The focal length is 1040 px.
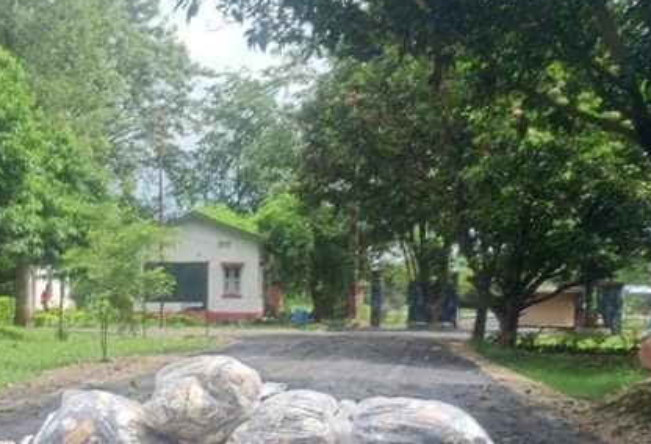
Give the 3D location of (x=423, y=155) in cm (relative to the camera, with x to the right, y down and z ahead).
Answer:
(231, -158, 2534)

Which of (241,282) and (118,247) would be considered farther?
(241,282)

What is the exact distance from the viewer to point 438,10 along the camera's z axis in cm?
1104

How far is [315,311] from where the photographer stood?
151 ft

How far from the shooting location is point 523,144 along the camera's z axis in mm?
20000

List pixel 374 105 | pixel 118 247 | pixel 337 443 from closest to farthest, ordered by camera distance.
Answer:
1. pixel 337 443
2. pixel 118 247
3. pixel 374 105

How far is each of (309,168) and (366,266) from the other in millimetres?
18472

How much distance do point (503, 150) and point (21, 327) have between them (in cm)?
1696

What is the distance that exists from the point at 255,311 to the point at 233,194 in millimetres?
16668

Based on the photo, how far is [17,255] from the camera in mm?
21500

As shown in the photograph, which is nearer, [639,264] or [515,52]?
[515,52]

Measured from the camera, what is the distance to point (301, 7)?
11032 millimetres

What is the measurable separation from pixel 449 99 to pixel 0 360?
9.67 metres

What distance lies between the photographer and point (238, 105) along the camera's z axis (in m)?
56.3

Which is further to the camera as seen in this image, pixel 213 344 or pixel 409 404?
pixel 213 344

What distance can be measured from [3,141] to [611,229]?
44.5ft

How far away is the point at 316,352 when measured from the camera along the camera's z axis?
2261 cm

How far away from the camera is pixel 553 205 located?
22.6m

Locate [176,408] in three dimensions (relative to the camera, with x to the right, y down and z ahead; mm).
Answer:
(-608, 761, 4185)

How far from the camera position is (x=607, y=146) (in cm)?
2119

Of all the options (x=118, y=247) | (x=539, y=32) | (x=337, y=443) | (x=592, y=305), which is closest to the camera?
(x=337, y=443)

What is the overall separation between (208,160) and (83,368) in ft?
129

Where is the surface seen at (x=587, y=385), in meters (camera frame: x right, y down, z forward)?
(4.31, 2.71, 17.58)
